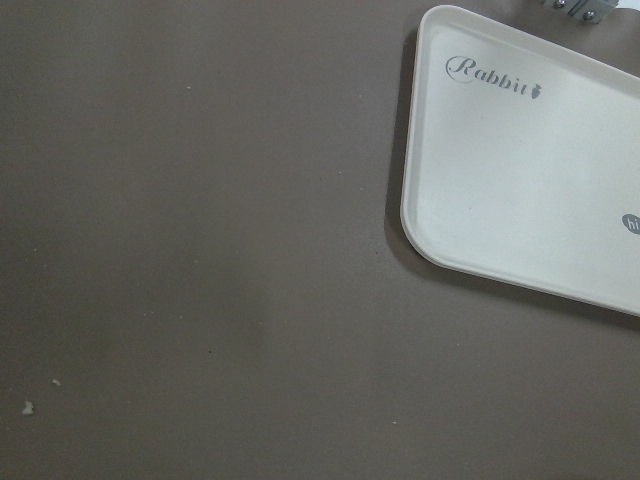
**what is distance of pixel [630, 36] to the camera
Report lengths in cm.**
45 centimetres.

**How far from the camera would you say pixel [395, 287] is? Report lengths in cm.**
29 centimetres.

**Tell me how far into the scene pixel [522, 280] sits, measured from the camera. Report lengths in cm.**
31 centimetres.

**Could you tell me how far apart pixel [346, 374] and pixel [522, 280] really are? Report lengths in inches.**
5 inches.

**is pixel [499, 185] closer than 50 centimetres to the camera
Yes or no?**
Yes.

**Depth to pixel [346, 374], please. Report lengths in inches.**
10 inches.

